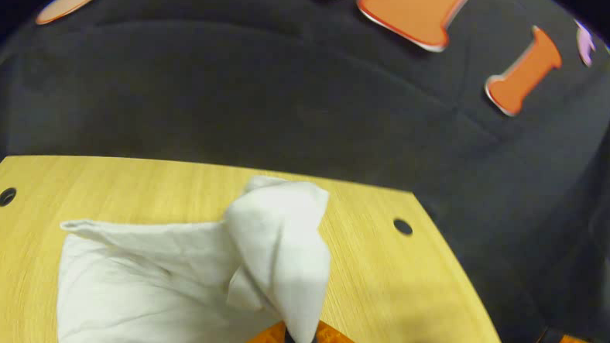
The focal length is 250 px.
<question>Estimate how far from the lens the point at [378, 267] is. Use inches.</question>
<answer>That's 14.9 inches.</answer>
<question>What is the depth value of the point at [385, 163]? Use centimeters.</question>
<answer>Around 46.0 centimeters.</answer>
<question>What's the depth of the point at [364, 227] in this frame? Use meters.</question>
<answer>Roughly 0.447 meters.</answer>
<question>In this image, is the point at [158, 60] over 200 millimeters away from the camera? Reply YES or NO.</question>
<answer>YES</answer>
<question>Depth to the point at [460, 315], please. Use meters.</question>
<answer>The camera is 0.336 meters from the point at [460, 315].</answer>
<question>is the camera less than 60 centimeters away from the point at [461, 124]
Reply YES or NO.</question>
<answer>YES</answer>
